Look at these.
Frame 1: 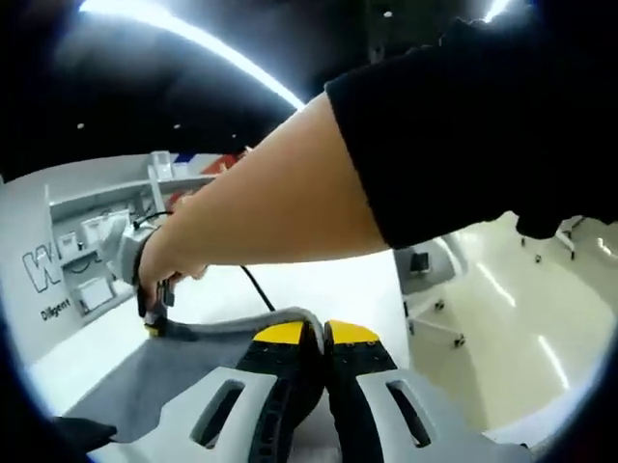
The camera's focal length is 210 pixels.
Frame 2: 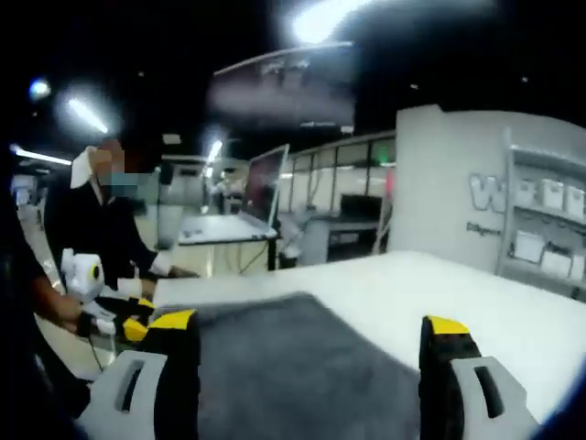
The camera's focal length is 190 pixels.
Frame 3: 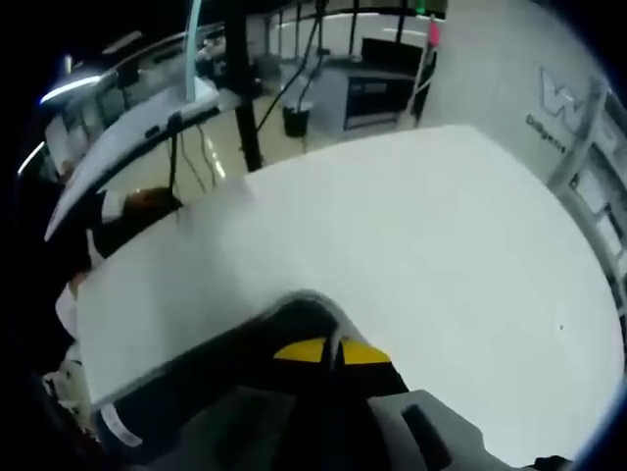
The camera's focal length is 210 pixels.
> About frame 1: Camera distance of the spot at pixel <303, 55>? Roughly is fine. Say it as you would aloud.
Two hundred twenty-nine centimetres
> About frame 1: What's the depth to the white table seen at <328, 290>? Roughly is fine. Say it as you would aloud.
Twenty-six centimetres
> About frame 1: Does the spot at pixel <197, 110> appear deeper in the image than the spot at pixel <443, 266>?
Yep
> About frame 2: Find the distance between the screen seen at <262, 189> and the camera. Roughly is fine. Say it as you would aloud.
Sixty centimetres
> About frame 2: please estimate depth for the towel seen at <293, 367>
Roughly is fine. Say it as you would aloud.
Twenty-two centimetres
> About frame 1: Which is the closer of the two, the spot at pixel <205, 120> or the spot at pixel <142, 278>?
The spot at pixel <142, 278>
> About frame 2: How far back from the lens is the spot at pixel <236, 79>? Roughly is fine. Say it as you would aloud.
Fifty-four centimetres
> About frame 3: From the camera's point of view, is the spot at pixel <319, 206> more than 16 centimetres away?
Yep
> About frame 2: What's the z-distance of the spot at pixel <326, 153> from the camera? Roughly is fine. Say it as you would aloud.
Four hundred fifty-one centimetres
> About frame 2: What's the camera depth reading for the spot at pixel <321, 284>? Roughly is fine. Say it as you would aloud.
Fifty-three centimetres
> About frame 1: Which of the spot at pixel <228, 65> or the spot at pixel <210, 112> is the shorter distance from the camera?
The spot at pixel <228, 65>
